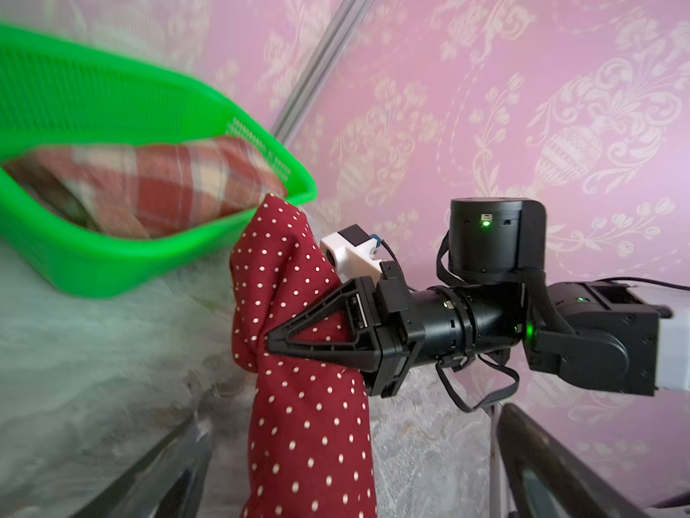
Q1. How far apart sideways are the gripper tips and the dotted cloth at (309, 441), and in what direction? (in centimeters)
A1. 2.7 centimeters left

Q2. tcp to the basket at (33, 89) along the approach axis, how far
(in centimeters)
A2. 26.9 centimeters

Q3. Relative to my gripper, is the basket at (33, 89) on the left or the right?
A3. left

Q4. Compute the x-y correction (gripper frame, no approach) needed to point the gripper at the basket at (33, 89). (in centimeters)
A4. 32.5 centimeters left and 9.5 centimeters up

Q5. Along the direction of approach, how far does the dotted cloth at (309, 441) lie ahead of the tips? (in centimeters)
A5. 4.2 centimeters

